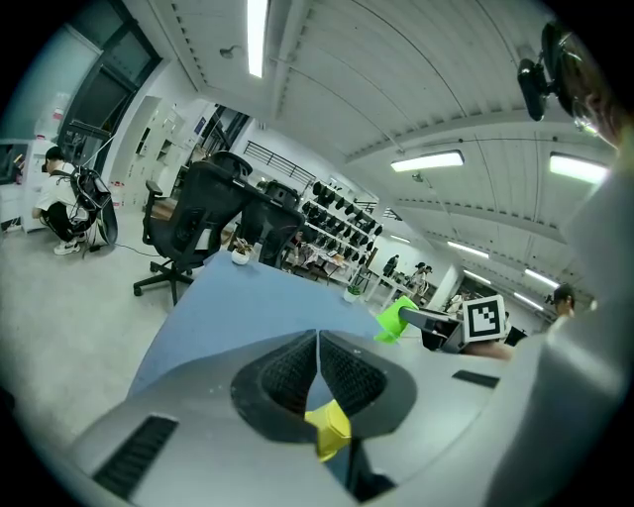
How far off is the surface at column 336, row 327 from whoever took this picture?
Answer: 43.8 centimeters
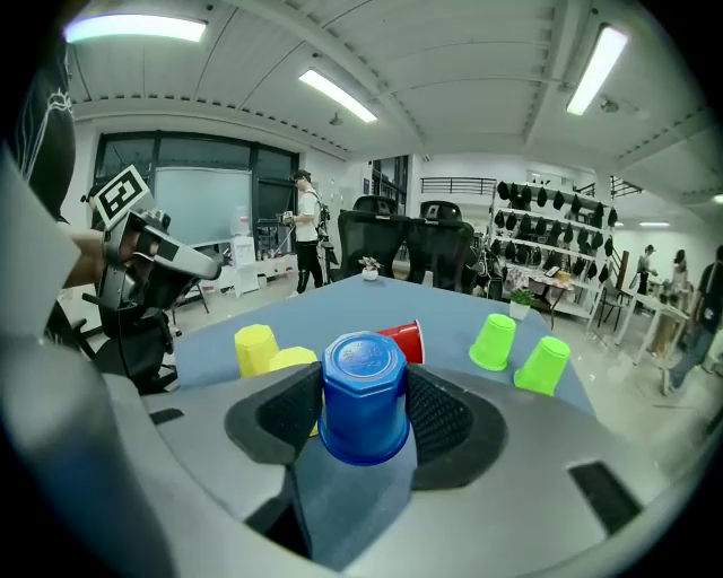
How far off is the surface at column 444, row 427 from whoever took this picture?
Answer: 5.7 centimeters
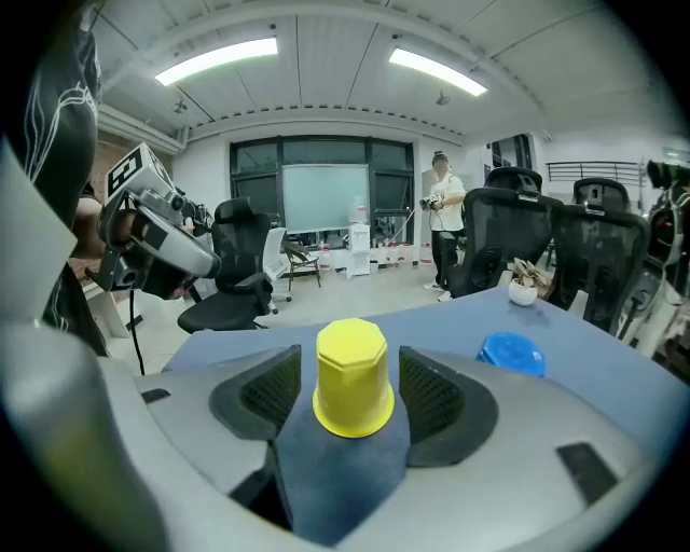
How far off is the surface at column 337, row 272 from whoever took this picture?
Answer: 294.0 centimeters
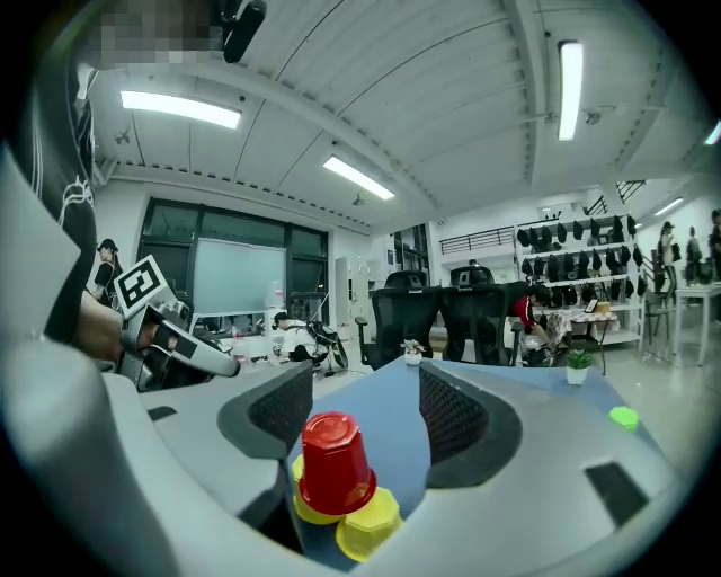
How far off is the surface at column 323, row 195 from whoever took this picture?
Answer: 296.2 centimeters
